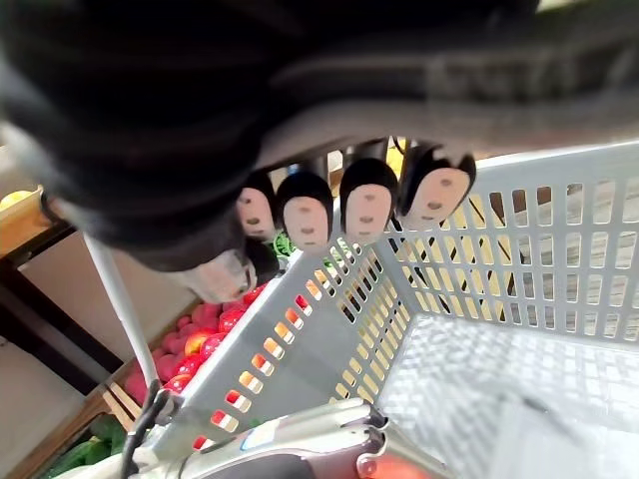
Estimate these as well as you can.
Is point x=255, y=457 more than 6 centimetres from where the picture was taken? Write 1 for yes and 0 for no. 1
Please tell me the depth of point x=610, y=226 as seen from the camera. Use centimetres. About 20.0 centimetres
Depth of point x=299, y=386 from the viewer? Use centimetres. About 25.5 centimetres
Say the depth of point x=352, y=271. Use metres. About 0.308 metres
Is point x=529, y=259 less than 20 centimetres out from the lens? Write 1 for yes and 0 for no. 0
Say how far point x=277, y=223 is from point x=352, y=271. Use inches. About 8.4 inches
